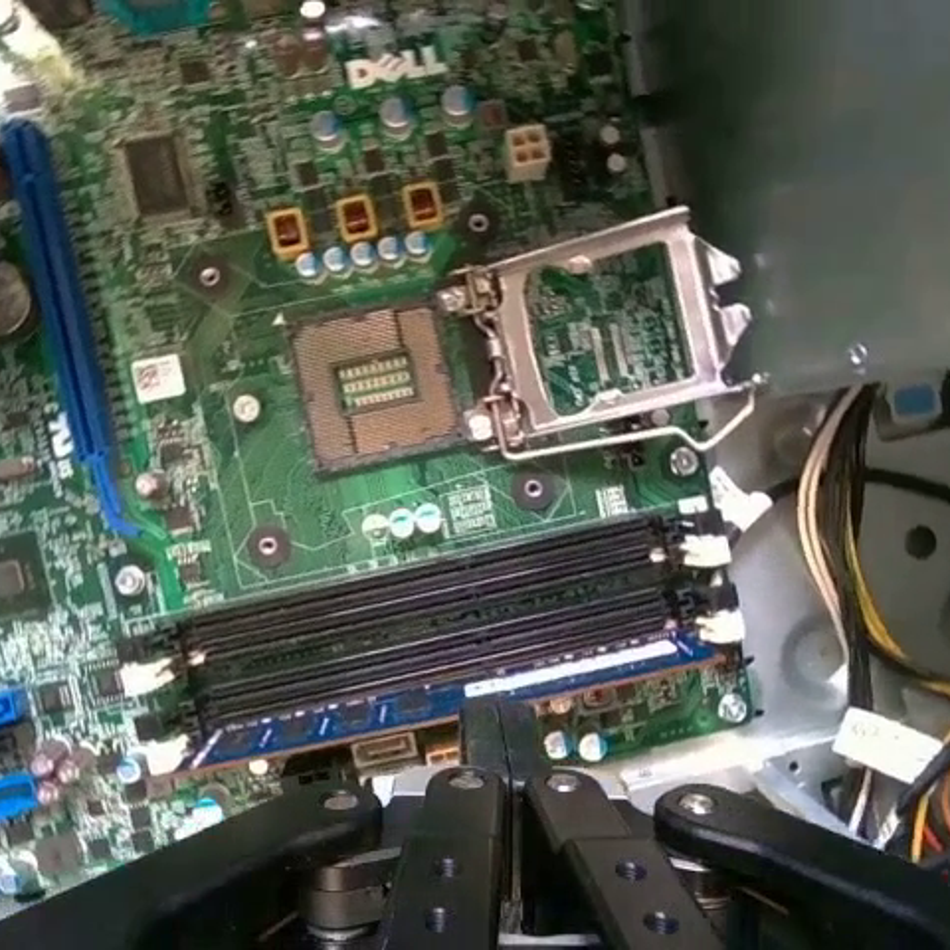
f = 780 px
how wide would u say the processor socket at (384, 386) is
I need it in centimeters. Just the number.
4
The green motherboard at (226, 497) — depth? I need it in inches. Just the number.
8
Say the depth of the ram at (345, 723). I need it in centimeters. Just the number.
20
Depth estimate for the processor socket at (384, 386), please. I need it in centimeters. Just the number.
21
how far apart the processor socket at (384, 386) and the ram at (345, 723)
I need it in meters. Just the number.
0.09
